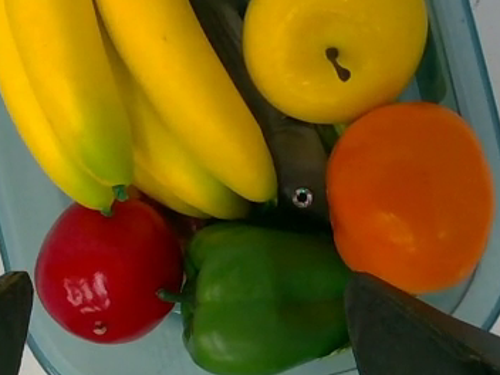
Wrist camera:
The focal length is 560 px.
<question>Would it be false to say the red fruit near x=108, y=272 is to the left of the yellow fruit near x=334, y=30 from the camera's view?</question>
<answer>no</answer>
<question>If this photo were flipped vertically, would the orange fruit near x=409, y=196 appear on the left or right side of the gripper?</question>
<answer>right</answer>
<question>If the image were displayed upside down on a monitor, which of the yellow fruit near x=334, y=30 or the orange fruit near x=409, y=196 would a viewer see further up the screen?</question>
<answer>the orange fruit</answer>
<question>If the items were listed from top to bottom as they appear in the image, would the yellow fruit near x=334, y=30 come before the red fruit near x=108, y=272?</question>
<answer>yes</answer>
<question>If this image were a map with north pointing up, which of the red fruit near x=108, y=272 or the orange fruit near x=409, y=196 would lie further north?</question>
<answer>the orange fruit</answer>
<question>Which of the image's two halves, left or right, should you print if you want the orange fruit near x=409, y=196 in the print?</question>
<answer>right</answer>
